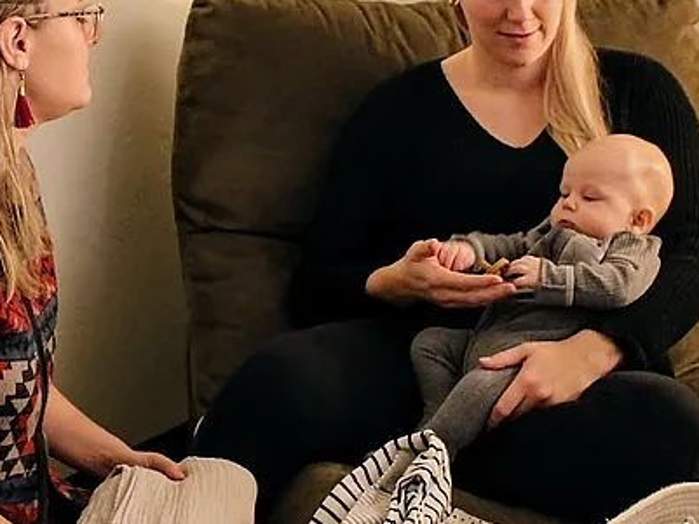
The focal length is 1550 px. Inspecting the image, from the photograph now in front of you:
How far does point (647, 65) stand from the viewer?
210 centimetres

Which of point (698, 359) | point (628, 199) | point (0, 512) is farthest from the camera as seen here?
point (698, 359)

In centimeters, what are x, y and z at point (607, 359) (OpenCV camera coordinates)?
(30, 11, 187)

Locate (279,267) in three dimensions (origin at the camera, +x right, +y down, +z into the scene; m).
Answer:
(-0.10, 0.01, 2.17)

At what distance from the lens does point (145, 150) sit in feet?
8.03

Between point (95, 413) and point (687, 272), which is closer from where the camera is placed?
point (687, 272)

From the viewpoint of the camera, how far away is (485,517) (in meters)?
1.73

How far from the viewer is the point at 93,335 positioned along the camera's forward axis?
243 cm

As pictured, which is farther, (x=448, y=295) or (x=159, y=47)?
(x=159, y=47)

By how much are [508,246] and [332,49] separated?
0.46m

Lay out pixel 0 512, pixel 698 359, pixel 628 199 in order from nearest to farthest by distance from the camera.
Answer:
pixel 0 512
pixel 628 199
pixel 698 359

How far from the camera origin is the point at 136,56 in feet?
7.73

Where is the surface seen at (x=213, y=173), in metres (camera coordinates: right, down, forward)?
(-0.19, -0.13, 2.19)

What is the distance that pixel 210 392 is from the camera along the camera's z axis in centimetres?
215

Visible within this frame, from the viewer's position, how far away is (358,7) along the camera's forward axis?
2304 mm

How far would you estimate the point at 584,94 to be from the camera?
2014 millimetres

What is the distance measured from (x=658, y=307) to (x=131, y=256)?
916mm

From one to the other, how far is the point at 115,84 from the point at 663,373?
920 millimetres

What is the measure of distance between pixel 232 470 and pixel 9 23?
57cm

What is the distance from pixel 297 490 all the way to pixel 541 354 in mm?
321

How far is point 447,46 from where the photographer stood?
7.52 feet

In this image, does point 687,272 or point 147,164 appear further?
point 147,164

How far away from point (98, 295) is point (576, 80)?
0.85 meters
